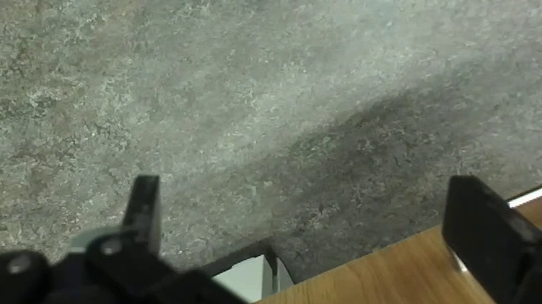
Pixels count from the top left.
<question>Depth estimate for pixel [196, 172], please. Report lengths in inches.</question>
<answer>~47.2 in.</answer>
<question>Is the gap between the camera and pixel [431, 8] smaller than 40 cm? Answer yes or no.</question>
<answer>No.</answer>
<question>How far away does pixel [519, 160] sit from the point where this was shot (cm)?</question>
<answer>~114.9 cm.</answer>
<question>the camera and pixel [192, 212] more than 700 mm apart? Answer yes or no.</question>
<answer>Yes.</answer>
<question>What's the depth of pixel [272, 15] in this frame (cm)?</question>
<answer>~112.4 cm.</answer>
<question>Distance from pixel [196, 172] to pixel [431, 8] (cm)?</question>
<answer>~60.0 cm.</answer>
